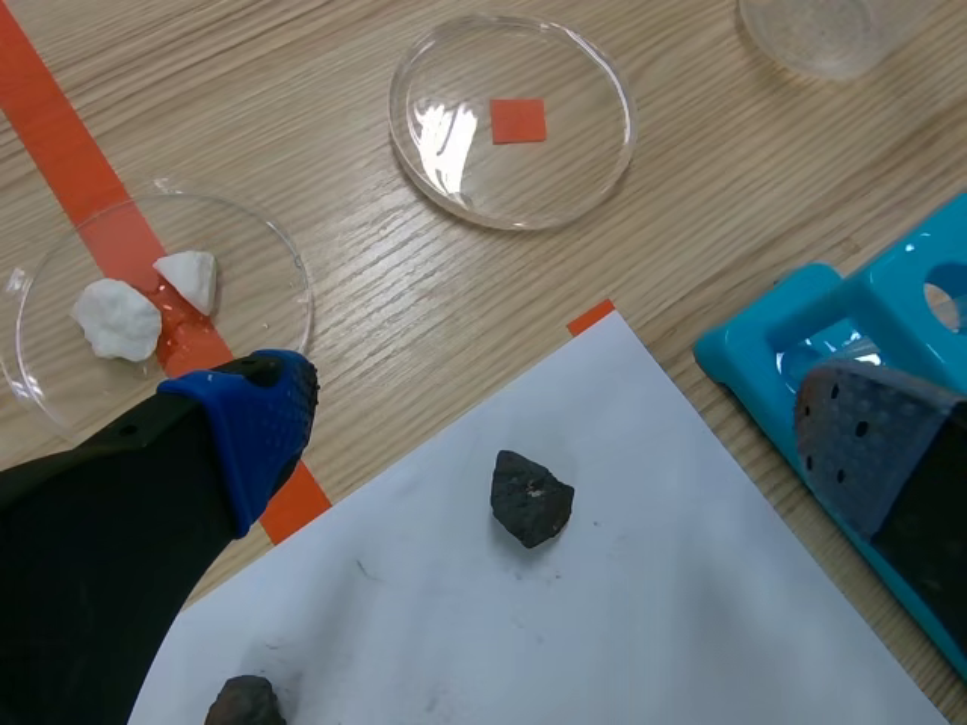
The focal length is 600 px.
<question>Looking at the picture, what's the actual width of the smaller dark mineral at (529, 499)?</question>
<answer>roughly 1.0 inches</answer>
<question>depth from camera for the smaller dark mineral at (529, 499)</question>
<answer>roughly 6.9 inches</answer>
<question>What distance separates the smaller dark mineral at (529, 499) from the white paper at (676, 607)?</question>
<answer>roughly 2.3 inches</answer>
